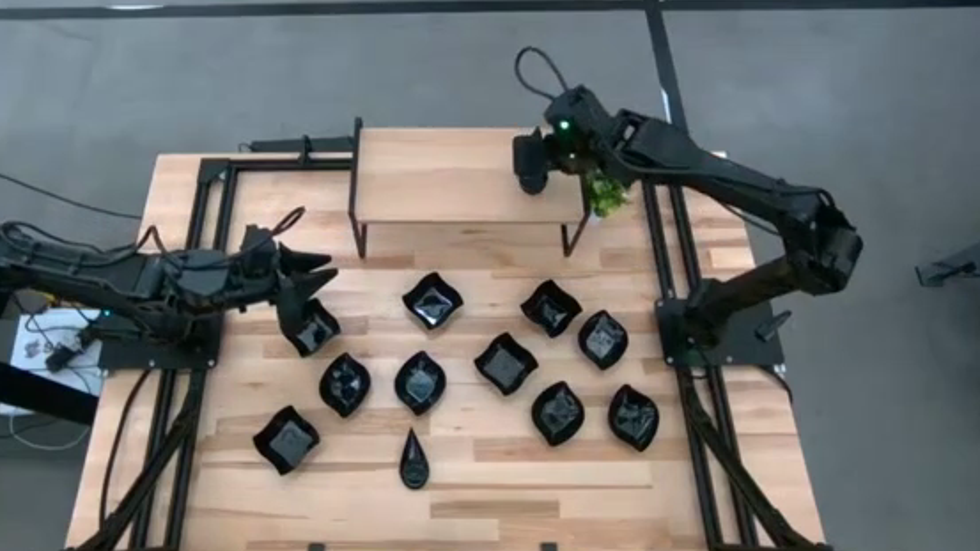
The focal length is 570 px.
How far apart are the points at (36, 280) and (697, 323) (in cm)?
100.8
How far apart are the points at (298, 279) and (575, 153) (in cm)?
43.2
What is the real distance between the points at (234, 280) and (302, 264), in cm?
11.0
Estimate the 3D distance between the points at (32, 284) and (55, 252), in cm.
11.4
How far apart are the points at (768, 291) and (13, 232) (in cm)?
102.4
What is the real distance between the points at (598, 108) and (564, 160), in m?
0.128
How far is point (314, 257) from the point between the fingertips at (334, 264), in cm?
3.1
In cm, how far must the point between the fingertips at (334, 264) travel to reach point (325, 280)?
3.1
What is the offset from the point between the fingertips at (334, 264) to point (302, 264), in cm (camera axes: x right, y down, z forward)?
-4.8, 0.0, 0.0
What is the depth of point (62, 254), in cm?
74.4
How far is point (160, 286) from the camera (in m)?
0.746
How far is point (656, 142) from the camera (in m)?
0.702
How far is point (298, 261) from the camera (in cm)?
84.0
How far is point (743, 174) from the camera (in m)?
0.672
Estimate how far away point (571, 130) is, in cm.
74.9
